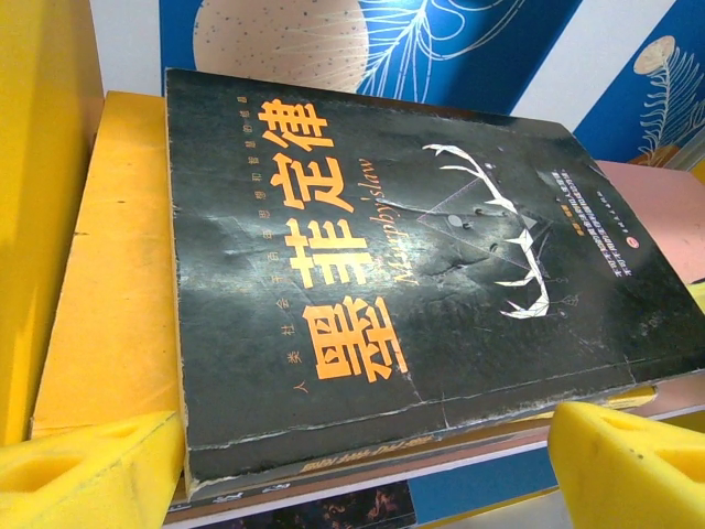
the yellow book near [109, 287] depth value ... 12.8 centimeters
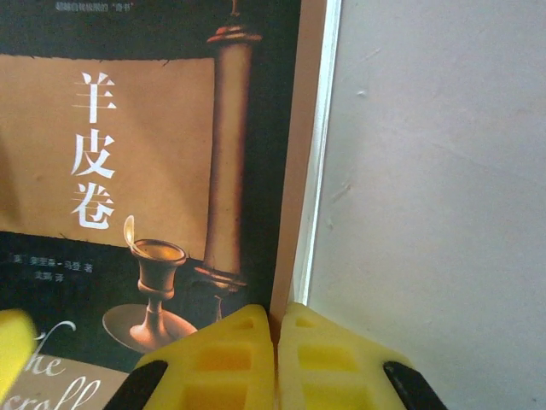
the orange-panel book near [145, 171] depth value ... 9.4 centimeters
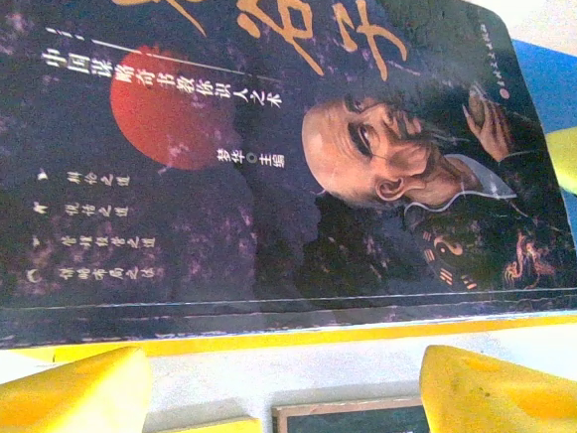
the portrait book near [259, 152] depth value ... 11.9 centimeters
